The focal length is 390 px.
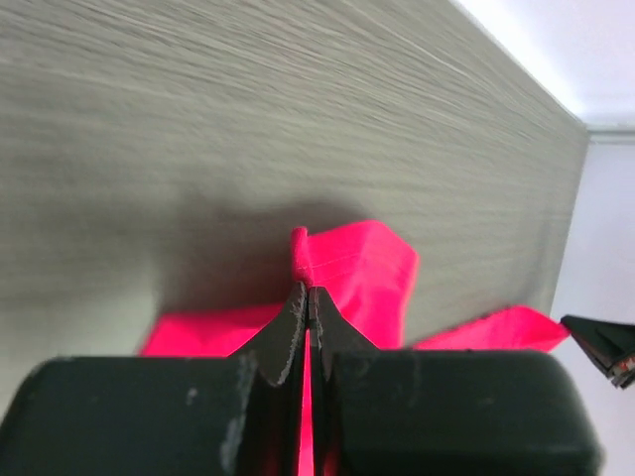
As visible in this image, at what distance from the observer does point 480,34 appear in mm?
318

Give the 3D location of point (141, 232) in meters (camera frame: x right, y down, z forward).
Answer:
(-0.069, -0.003, 0.150)

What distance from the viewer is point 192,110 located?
0.16 meters

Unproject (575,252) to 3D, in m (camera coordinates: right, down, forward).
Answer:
(0.489, 0.023, 0.733)

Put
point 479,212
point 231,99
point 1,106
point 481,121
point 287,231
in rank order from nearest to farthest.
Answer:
point 1,106
point 231,99
point 287,231
point 481,121
point 479,212

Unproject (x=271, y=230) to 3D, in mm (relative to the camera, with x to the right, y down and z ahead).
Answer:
(-24, -5, 198)

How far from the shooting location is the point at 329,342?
0.09 m

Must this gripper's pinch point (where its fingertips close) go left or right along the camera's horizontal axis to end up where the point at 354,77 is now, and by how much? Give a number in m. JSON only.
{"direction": "right", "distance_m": 0.024}

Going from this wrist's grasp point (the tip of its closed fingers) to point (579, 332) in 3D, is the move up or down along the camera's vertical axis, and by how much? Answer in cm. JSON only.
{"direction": "down", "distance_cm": 10.4}

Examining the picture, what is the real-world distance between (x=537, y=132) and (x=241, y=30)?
0.43m

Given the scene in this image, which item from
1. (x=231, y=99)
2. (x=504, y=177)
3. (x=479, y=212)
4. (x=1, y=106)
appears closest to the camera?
(x=1, y=106)

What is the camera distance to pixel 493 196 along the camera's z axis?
0.41 m

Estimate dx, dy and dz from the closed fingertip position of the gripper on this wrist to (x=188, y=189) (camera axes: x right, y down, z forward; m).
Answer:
(-0.051, -0.039, 0.012)

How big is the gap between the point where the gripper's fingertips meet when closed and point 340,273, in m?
0.07

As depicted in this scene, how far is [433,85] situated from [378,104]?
0.07 metres

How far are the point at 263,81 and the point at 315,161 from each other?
5.0cm

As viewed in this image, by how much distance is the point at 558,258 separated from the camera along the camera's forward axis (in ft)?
2.23

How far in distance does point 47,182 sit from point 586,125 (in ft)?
2.53

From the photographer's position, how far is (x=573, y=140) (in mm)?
603

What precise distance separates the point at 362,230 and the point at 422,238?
9.8cm

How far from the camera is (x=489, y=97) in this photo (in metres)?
0.35

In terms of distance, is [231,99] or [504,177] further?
[504,177]

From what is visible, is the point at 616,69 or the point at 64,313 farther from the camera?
the point at 616,69

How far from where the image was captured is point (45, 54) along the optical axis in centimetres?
11.9

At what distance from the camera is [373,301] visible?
24.1cm

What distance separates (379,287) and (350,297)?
29 millimetres

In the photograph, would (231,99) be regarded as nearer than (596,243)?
Yes
